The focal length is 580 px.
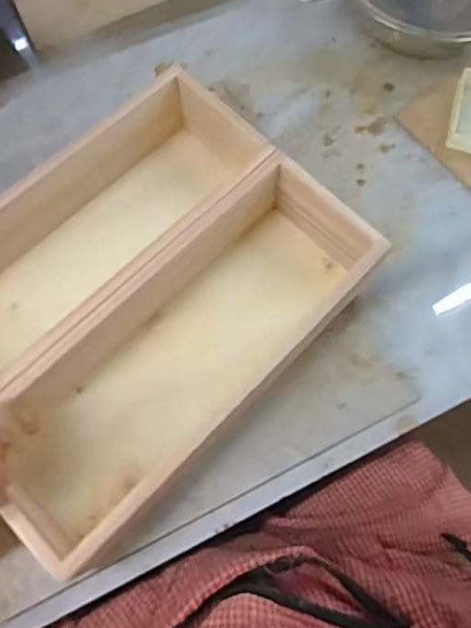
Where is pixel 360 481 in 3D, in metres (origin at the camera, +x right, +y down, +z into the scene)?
(0.101, 0.134, 0.476)

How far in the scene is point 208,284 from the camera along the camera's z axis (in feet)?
1.369

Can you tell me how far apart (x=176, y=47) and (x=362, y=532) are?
427 mm

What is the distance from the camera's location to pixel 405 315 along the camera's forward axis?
435mm

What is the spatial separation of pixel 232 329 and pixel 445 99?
27.4 centimetres

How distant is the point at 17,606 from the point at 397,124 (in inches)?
17.37

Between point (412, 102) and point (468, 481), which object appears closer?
point (412, 102)

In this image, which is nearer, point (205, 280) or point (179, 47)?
point (205, 280)

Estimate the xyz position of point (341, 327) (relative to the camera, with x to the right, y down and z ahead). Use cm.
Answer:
(7.6, 0.9, 41.7)

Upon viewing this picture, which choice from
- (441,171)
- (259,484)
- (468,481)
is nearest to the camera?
(259,484)

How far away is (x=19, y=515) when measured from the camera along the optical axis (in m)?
0.323

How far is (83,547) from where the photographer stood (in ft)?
1.048

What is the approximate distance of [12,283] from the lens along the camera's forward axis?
0.425 metres

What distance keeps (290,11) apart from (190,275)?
27.6 cm

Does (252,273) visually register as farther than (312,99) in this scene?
No

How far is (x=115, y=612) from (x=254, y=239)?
0.909 ft

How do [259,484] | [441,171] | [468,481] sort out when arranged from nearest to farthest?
[259,484], [441,171], [468,481]

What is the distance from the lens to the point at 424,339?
42.9 centimetres

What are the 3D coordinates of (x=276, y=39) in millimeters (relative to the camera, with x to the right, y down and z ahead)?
(36, -244, 499)

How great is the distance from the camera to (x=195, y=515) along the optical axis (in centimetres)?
38.8

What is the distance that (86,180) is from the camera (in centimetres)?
42.6

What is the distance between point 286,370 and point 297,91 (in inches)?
9.57

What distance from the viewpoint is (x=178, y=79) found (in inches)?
16.04
